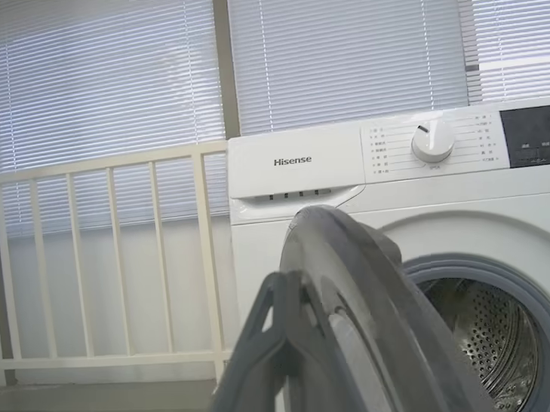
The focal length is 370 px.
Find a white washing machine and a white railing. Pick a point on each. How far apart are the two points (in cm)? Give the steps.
White washing machine: pixel (514, 193), depth ≈ 47.4 cm
White railing: pixel (192, 151), depth ≈ 112.8 cm
Gap in the image plane ≈ 61.2 cm
Depth gap = 112.8 − 47.4 = 65.4 cm
Distance = √(gap in the image plane² + depth gap²) = √(61.2² + 65.4²) = 89.6 cm
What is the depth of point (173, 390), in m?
1.274
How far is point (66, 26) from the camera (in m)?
1.316
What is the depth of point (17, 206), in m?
1.272
